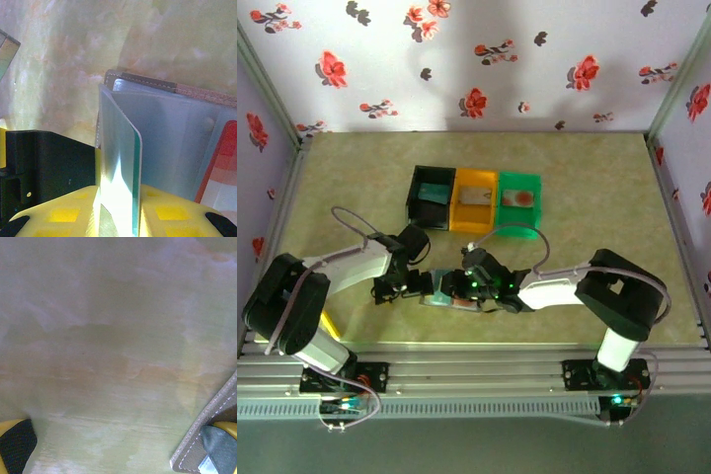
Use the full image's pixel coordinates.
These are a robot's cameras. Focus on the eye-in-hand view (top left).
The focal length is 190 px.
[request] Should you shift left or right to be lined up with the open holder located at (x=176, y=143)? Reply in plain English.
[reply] To line up with the open holder located at (x=176, y=143), the gripper must shift right.
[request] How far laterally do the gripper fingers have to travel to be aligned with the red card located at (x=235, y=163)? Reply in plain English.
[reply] The sideways correction needed to align the end effector with the red card located at (x=235, y=163) is 4.9 centimeters to the right.
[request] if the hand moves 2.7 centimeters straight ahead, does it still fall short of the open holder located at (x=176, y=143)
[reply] no
